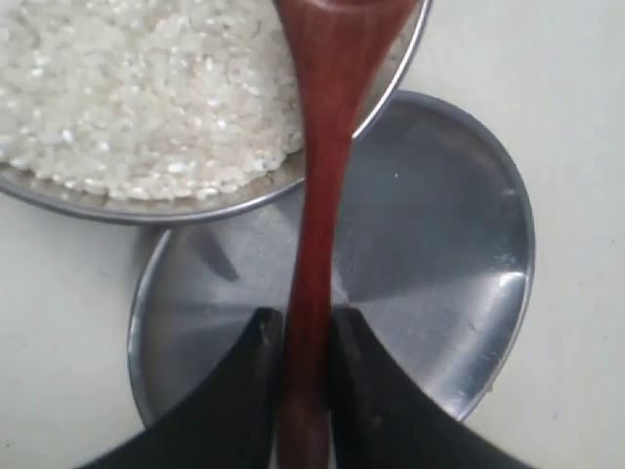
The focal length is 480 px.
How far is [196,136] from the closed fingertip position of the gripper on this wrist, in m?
0.059

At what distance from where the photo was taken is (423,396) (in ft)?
0.262

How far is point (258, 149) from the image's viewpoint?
13.2 cm

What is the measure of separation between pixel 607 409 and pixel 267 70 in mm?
376

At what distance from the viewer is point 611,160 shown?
284 mm

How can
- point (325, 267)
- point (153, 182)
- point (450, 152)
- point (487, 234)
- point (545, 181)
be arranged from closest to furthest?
1. point (325, 267)
2. point (153, 182)
3. point (450, 152)
4. point (487, 234)
5. point (545, 181)

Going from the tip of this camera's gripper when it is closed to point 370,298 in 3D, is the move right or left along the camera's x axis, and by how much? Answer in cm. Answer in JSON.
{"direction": "right", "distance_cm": 3.0}

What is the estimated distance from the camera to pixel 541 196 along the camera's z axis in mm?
269

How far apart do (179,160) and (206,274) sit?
3.27 inches

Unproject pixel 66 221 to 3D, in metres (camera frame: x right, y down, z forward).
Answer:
(-0.086, 0.002, 0.172)

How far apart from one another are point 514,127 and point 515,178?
0.032 meters

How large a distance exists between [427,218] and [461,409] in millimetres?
114

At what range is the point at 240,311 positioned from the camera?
210mm

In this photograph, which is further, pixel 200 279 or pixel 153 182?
pixel 200 279

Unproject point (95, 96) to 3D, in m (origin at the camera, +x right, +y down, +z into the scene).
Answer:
(-0.049, -0.027, 0.110)

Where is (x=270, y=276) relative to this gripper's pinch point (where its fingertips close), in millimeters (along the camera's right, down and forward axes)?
(-17, -5, 92)

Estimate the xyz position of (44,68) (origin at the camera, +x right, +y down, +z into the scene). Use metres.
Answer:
(-0.058, -0.031, 0.105)

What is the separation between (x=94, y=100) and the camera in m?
0.110

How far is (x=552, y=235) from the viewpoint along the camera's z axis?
28.2 cm

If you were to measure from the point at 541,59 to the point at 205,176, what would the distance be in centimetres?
19.4

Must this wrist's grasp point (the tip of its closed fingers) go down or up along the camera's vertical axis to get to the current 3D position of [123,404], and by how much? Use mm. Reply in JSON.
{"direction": "down", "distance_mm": 46}

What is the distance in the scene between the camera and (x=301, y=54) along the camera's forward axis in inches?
3.82

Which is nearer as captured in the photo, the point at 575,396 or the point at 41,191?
the point at 41,191

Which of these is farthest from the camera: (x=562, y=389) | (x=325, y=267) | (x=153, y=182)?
(x=562, y=389)

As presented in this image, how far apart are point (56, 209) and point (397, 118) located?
0.141 m

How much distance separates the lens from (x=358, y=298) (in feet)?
0.775

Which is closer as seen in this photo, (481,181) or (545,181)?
(481,181)
